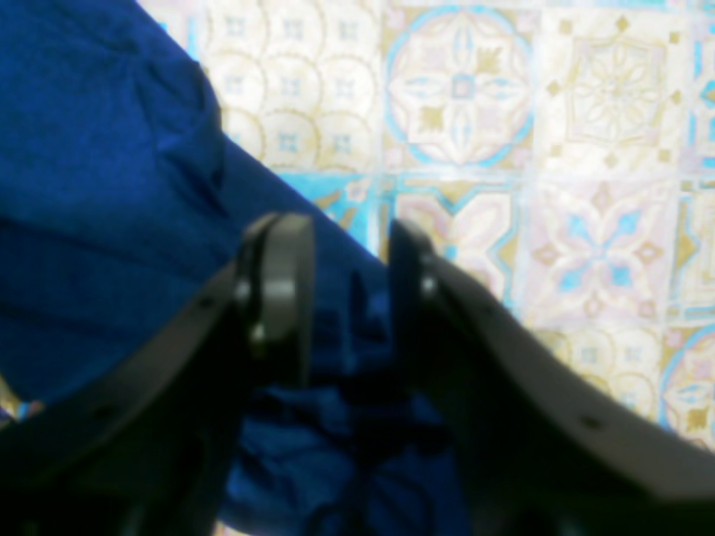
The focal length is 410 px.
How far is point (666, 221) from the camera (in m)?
0.242
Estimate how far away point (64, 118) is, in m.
0.193
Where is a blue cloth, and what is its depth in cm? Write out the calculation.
Pixel: (65, 190)
Edge pixels: (24, 397), (270, 172)
Apparent size = √((270 − 24)² + (397 − 172)²) = 333 px
Physical size ≈ 15.3 cm
Distance from the camera = focal length × physical size ÷ apparent size = 410 × 15.3 ÷ 333 = 18.8 cm
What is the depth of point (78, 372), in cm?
18.3
